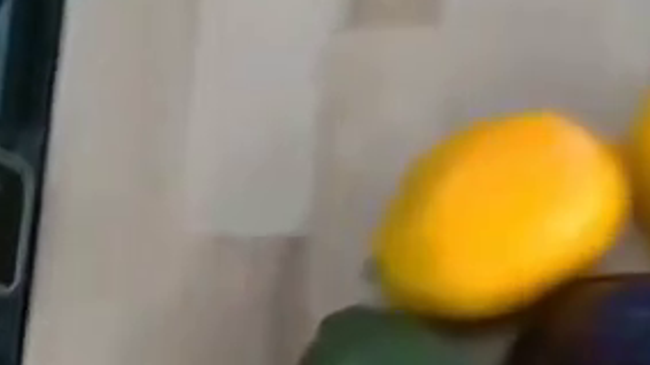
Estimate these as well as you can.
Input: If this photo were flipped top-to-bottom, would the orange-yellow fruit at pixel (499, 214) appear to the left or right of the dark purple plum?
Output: left
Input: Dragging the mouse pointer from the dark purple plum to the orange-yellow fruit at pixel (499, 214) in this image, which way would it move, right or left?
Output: left
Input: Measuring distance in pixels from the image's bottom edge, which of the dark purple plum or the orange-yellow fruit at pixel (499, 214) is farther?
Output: the orange-yellow fruit
